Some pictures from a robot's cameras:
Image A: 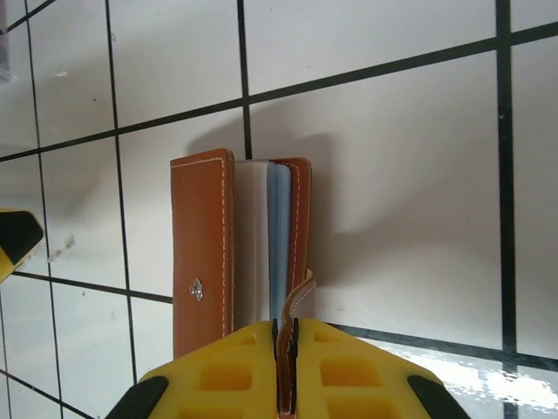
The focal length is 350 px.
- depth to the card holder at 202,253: 0.126 m
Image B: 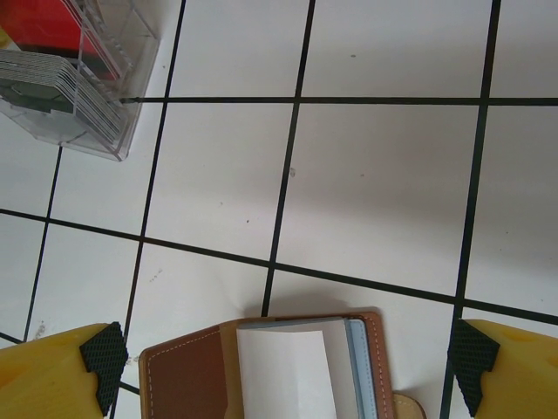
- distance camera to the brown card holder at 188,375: 0.160 m
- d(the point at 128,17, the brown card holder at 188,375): 0.254 m
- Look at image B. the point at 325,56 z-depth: 0.205 m
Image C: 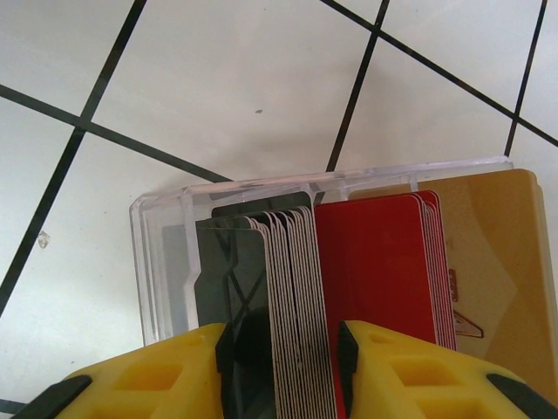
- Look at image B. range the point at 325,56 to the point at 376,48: 0.030 m
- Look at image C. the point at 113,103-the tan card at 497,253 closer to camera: the tan card at 497,253
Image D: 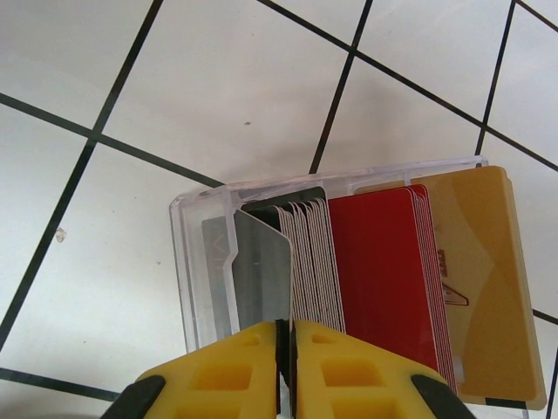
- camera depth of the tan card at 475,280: 0.127 m
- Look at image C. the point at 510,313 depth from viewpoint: 0.110 m
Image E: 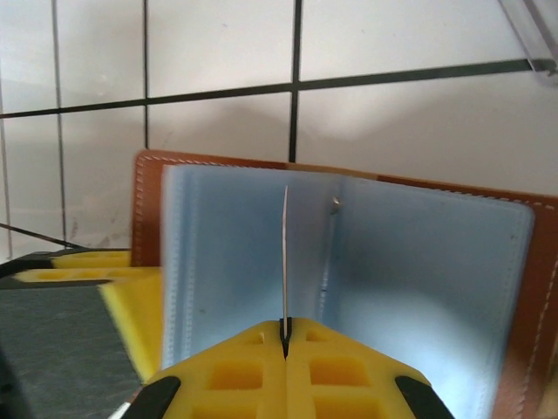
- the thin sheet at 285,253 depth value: 0.116 m
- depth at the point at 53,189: 0.267 m
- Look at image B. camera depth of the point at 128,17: 0.258 m
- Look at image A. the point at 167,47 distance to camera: 0.182 m
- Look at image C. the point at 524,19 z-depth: 0.204 m
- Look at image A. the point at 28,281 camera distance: 0.289 m
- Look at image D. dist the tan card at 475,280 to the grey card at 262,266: 0.080 m
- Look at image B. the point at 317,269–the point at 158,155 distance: 0.138 m
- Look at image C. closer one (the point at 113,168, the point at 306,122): the point at 113,168
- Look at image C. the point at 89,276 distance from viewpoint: 0.126 m
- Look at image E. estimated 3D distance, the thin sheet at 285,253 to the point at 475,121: 0.077 m
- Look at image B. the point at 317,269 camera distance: 0.194 m
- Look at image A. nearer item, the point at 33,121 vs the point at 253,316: the point at 253,316
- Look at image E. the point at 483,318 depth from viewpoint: 0.106 m
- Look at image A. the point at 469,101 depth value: 0.111 m
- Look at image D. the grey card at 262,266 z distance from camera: 0.111 m
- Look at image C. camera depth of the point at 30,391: 0.118 m
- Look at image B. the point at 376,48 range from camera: 0.194 m
